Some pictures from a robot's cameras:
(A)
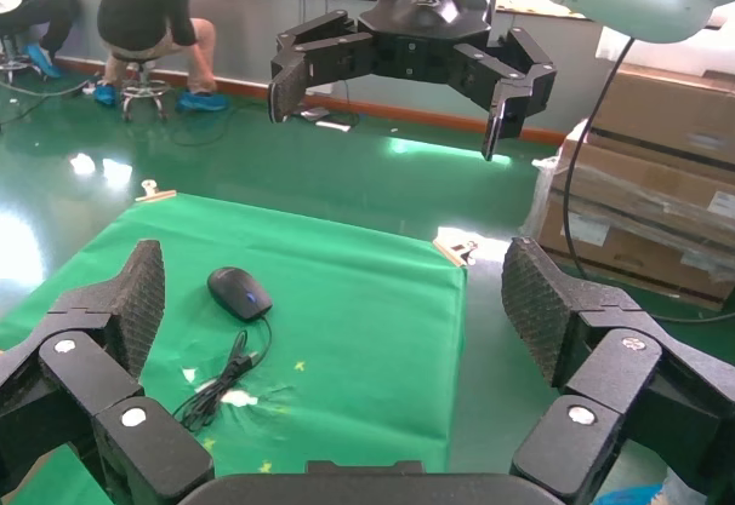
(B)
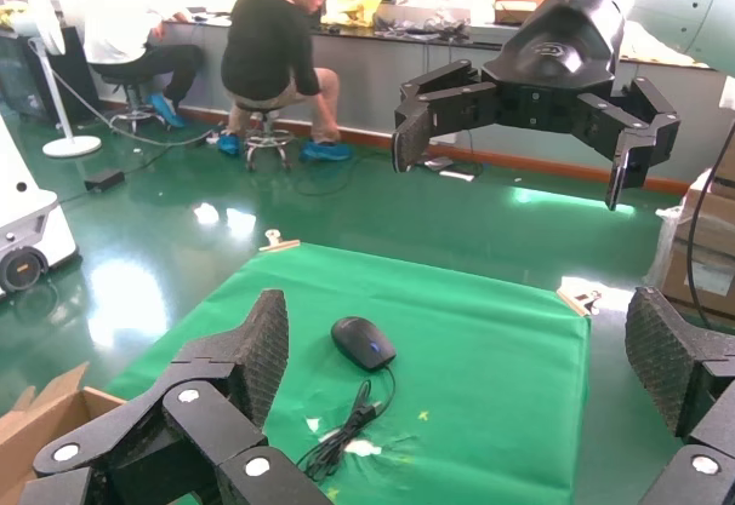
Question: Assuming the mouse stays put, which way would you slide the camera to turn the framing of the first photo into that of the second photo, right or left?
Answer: left

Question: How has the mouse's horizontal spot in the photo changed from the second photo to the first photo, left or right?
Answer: left

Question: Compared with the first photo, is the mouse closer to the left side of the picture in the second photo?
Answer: no

